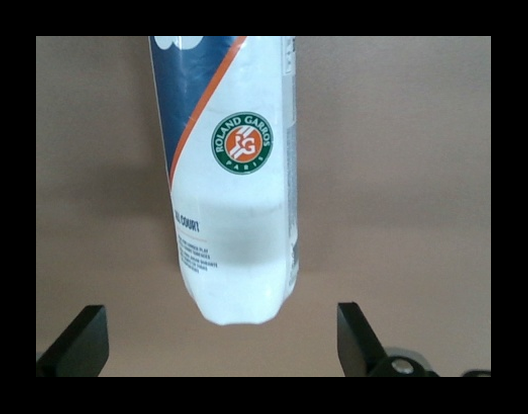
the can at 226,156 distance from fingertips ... 69 mm.
